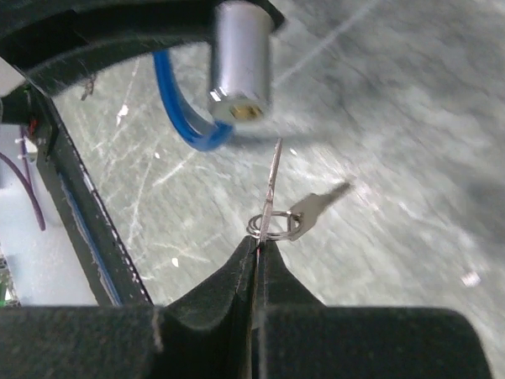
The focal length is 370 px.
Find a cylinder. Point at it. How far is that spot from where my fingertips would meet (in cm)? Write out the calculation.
Where the fingertips would meet: pixel (258, 245), depth ≈ 14.9 cm
Cylinder: pixel (240, 75), depth ≈ 13.0 cm
Forward = object depth - fingertip depth = 13.0 - 14.9 = -1.9 cm
Right of the fingertips ≈ -0.6 cm
Down from the fingertips ≈ -6.3 cm
Total distance = √(forward² + right² + down²) = √((-1.9)² + (-0.6)² + (-6.3)²) = 6.6 cm
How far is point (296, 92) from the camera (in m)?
0.241
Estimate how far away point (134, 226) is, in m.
0.408
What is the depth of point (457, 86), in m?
0.176
